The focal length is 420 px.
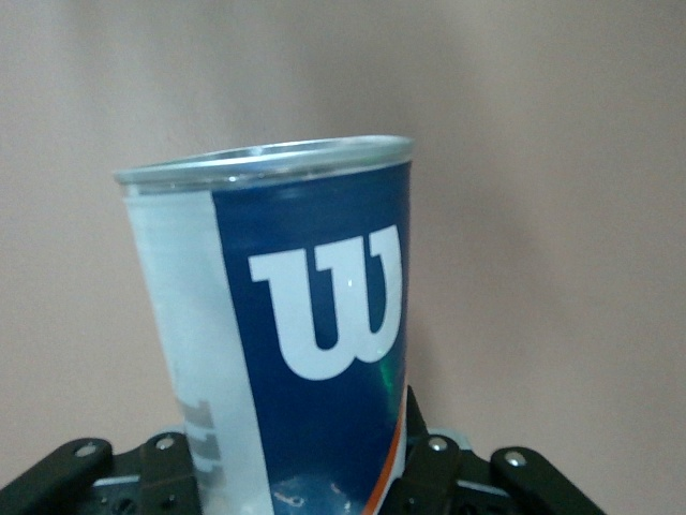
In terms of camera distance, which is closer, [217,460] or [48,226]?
[217,460]

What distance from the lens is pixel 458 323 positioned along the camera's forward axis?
0.974 ft

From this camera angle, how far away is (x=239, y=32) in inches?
12.98

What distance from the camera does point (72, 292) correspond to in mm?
292

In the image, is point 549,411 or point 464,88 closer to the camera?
point 549,411

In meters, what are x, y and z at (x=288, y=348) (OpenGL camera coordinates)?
(-0.011, -0.017, -0.081)

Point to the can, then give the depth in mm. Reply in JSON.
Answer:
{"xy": [312, 321], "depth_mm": 81}

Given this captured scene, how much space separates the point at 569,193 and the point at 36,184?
1.312ft

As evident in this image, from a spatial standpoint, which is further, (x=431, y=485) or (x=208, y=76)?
(x=208, y=76)

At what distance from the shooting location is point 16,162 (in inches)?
12.10

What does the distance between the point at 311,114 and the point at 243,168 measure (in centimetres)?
26.8

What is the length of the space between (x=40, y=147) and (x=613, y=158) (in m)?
0.439

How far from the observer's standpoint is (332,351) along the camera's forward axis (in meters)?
0.085

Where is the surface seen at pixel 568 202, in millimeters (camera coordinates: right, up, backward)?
(169, 46, -314)

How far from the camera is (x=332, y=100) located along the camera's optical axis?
12.67 inches

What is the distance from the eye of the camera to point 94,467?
100mm

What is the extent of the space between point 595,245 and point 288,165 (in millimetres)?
309

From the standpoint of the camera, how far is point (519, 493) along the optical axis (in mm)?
95
